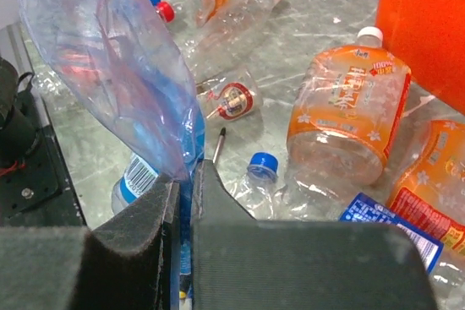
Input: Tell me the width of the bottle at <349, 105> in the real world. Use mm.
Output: 104 mm.
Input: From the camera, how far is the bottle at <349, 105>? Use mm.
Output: 367 mm.
